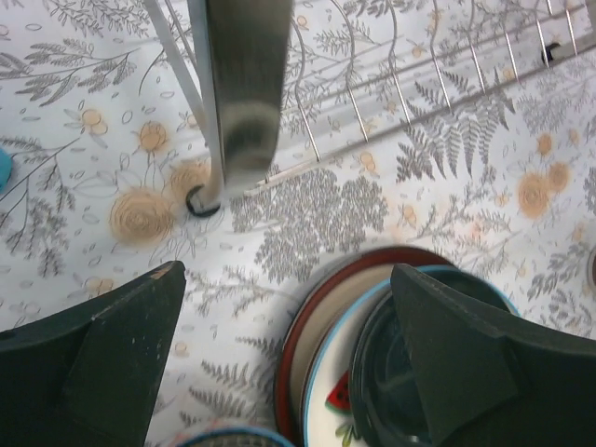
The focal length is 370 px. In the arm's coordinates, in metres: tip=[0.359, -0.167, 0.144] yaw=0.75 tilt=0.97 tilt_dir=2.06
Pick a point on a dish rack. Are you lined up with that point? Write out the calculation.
Dish rack: at (555, 51)
Spot straight below the gripper: (228, 257)
Offset right in the picture: about 0.331 m
Offset up in the picture: about 0.210 m
Picture right, in the arm's axes = (cos(yaw), sin(yaw)) = (cos(0.75), sin(0.75)) = (0.732, 0.682)
Picture up, in the arm's axes = (-sin(yaw), cos(yaw)) = (-0.682, 0.732)
Move = offset right * picture right + offset up * picture up = 0.331 * (0.732, 0.682) + 0.210 * (-0.682, 0.732) = (0.099, 0.379) m
Goal = tip + move = (0.359, -0.167) + (0.099, 0.379) = (0.458, 0.212) m
Distance to move = sqrt(0.099^2 + 0.379^2) = 0.392 m
Lined up (within 0.02 m)? 0.392 >= 0.02, so no
